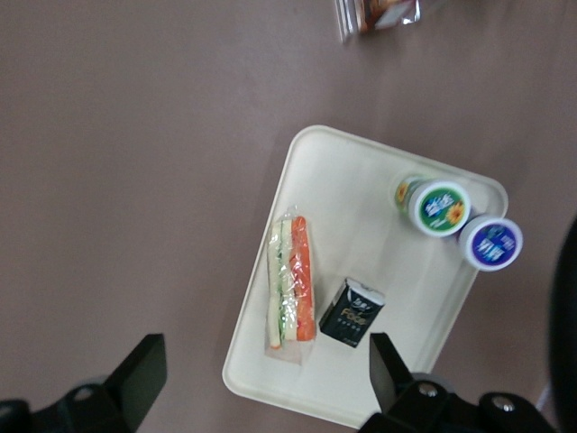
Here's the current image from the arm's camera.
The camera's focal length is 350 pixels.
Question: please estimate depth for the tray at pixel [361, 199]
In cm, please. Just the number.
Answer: 42.1

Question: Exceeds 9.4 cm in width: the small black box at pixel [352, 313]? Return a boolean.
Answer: false

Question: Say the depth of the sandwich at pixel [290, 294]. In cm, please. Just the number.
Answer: 37.7

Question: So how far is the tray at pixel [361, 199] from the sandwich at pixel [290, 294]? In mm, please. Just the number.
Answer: 142

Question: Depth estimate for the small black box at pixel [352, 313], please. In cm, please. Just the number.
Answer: 42.6

